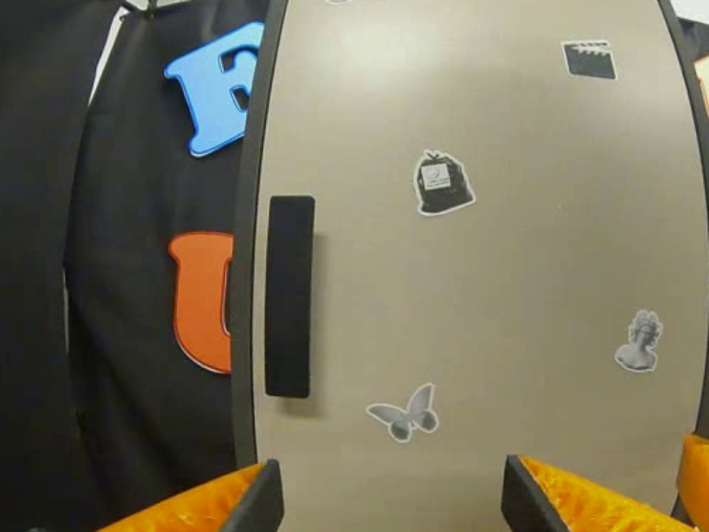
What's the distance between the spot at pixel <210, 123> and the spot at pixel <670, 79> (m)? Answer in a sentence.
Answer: The real-world distance between the spot at pixel <210, 123> and the spot at pixel <670, 79> is approximately 0.792 m.
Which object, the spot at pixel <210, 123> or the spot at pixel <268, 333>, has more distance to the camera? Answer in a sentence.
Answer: Between the spot at pixel <268, 333> and the spot at pixel <210, 123>, the one that lies farther from the camera is the spot at pixel <210, 123>.
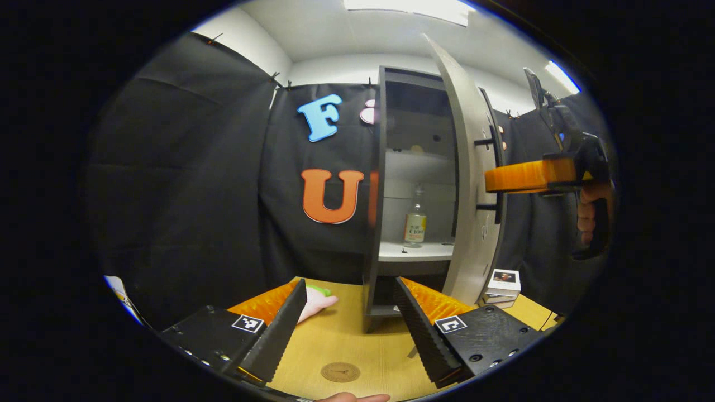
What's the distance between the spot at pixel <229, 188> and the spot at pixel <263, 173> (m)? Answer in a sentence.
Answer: The real-world distance between the spot at pixel <229, 188> and the spot at pixel <263, 173> is approximately 0.213 m.
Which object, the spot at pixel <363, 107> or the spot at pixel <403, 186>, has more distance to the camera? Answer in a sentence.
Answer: Between the spot at pixel <403, 186> and the spot at pixel <363, 107>, the one that lies farther from the camera is the spot at pixel <363, 107>.
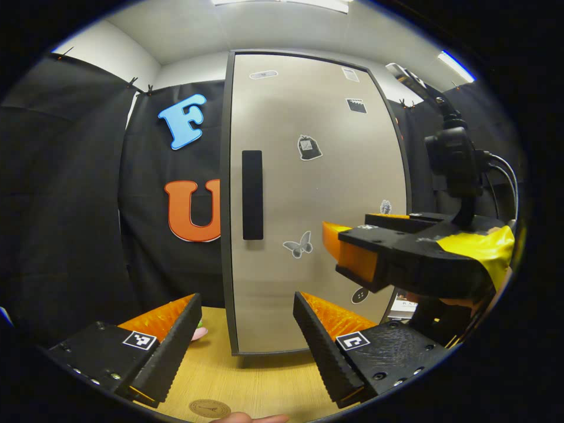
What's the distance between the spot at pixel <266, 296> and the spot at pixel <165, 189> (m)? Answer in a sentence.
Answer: The real-world distance between the spot at pixel <266, 296> and the spot at pixel <165, 189> is approximately 0.655 m.
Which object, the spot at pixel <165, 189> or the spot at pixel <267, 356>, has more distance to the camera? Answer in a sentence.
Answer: Between the spot at pixel <267, 356> and the spot at pixel <165, 189>, the one that lies farther from the camera is the spot at pixel <165, 189>.
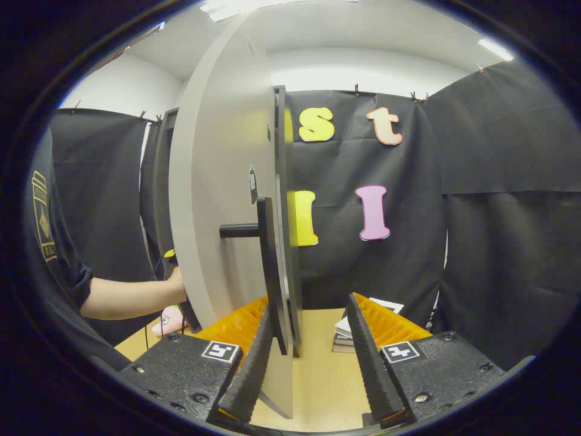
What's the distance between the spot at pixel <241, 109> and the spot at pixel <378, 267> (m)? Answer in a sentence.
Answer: The real-world distance between the spot at pixel <241, 109> and the spot at pixel <378, 267> is approximately 0.853 m.
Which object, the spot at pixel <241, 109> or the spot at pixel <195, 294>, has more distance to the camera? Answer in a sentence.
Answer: Between the spot at pixel <195, 294> and the spot at pixel <241, 109>, the one that lies farther from the camera is the spot at pixel <241, 109>.
